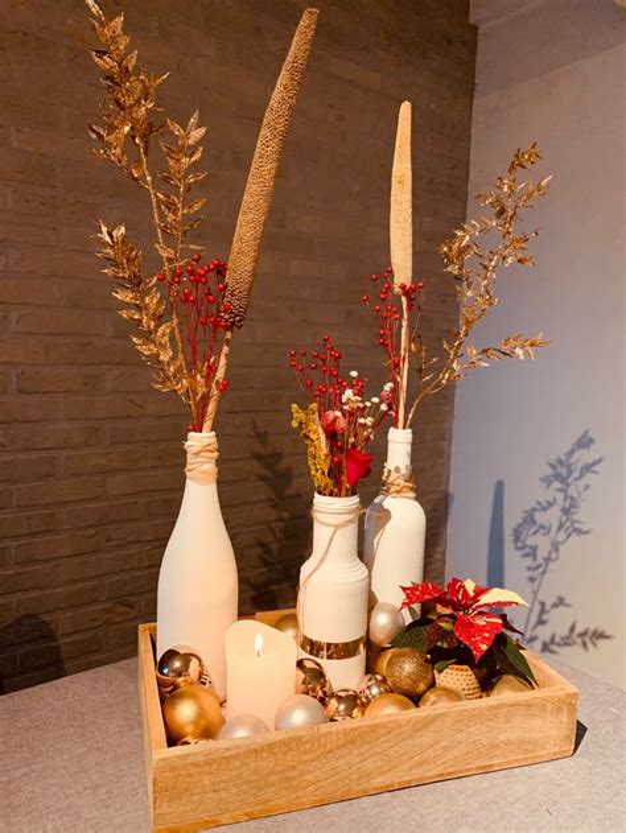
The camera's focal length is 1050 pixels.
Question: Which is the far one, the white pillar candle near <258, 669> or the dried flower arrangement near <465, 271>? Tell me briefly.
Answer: The dried flower arrangement sits farther back.

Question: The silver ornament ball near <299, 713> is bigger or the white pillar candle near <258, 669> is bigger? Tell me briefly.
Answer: The bigger one is the white pillar candle.

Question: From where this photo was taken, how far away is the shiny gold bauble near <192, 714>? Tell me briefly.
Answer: 100.2 centimetres, roughly.

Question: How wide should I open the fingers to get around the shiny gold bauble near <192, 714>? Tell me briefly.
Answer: I'd estimate 5.4 centimetres.

